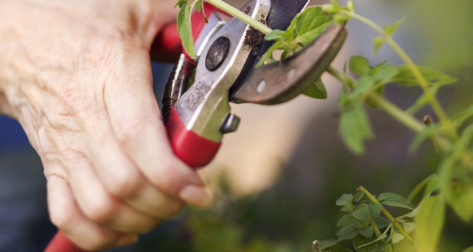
distance camera the shear pivot bolt seen at <217, 53>
Use inches. A rough figure will do. Return JSON. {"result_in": 20}
Is the green leaf seen at <297, 33> bigger than the shear pivot bolt seen at <217, 53>, or the other way around? Return JSON. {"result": "green leaf"}
